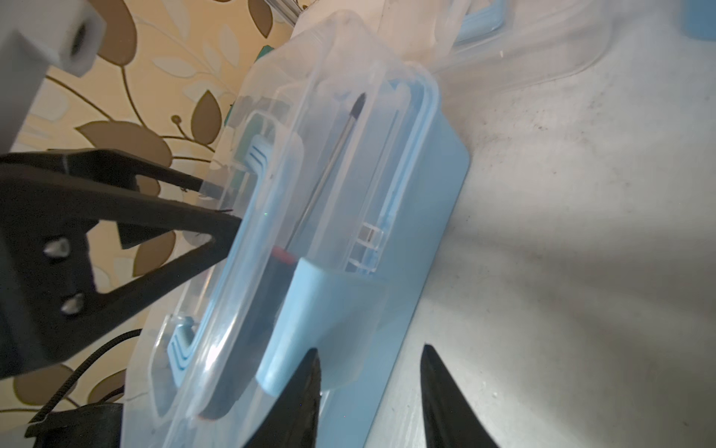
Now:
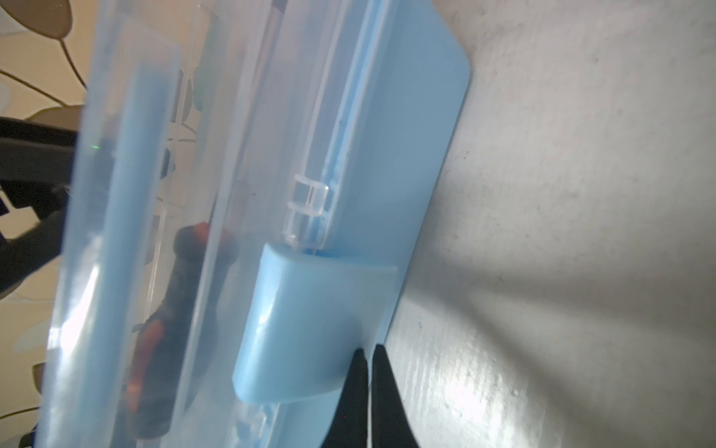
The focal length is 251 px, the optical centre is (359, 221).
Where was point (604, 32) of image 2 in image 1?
[560, 156]
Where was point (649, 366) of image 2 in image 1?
[582, 375]
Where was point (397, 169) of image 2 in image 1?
[420, 223]
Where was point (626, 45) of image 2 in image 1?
[572, 167]
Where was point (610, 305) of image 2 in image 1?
[560, 333]
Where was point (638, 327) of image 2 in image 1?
[576, 348]
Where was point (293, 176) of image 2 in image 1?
[361, 222]
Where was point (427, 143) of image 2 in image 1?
[441, 207]
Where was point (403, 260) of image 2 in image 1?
[416, 290]
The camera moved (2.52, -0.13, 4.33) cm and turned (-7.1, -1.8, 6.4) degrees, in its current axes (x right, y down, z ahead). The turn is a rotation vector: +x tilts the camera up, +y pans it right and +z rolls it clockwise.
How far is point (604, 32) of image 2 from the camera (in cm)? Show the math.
In image 1: (560, 156)
Lens distortion: small, but non-square pixels can throw off triangulation
Depth by eye ≈ 9.0 cm
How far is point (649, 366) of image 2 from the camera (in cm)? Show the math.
In image 1: (582, 375)
Lens distortion: small, but non-square pixels can throw off triangulation
Depth by eye ≈ 7.5 cm
